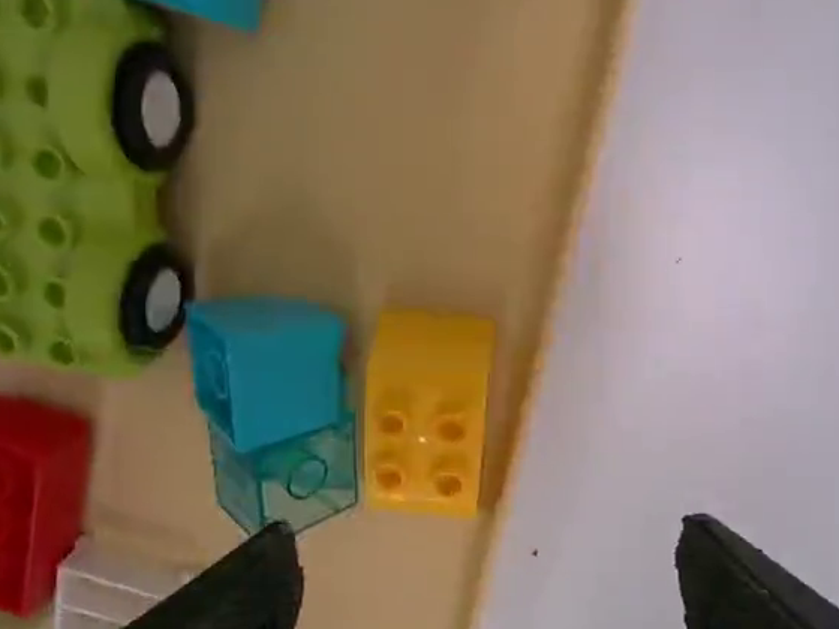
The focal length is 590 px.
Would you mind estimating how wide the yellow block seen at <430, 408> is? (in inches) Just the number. 1.3
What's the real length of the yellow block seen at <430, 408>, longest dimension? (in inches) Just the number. 2.2
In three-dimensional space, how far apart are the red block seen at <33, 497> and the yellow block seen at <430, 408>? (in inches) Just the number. 5.0
